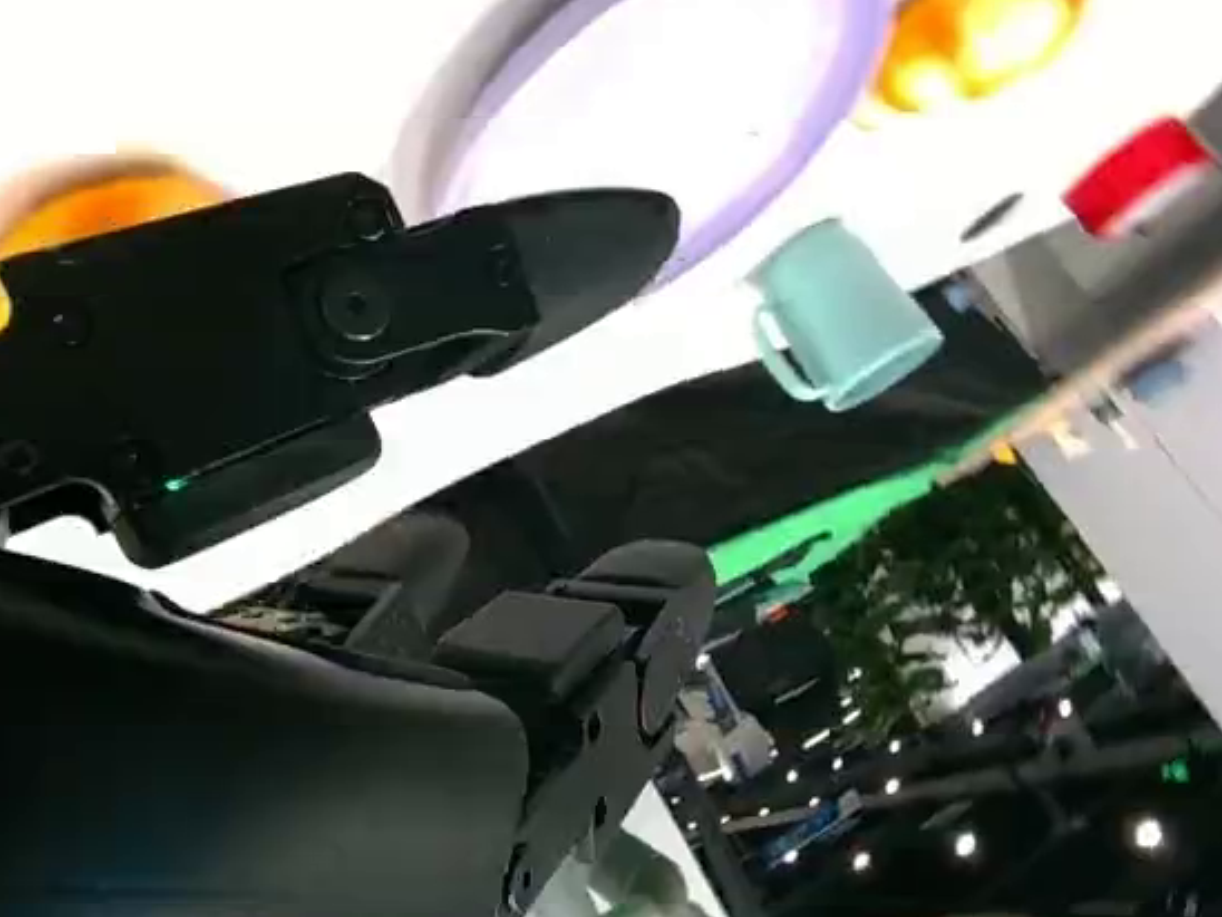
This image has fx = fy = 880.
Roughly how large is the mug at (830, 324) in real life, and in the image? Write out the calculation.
Physical size ≈ 11.1 cm
Edges: (772, 257), (886, 388)
Size in the image = √((886 − 772)² + (388 − 257)²) = 174 px
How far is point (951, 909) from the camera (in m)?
4.749
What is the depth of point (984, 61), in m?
0.361
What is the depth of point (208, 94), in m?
0.233
